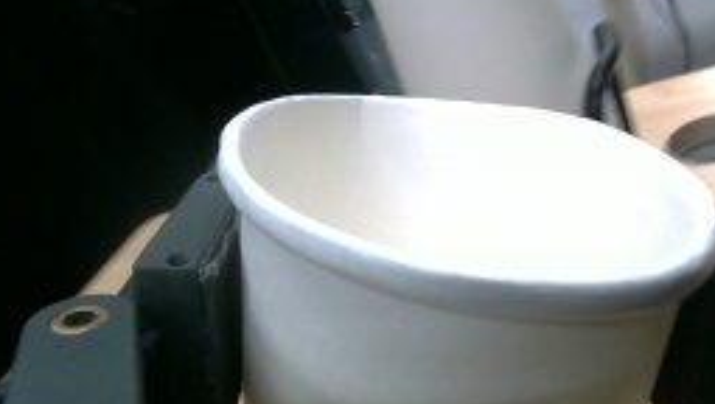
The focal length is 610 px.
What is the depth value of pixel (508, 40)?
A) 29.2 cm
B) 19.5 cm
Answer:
B)
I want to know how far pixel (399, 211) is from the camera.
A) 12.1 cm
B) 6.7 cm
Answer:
A)
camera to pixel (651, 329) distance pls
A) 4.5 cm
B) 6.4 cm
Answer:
B)
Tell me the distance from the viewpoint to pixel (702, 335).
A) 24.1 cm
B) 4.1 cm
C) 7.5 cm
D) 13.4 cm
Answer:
C)
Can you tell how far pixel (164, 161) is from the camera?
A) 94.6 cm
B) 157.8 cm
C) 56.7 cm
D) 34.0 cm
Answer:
B)
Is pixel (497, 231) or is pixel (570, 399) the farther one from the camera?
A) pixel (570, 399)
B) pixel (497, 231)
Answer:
B)
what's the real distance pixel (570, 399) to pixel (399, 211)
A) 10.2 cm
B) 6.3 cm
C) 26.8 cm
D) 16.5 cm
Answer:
B)
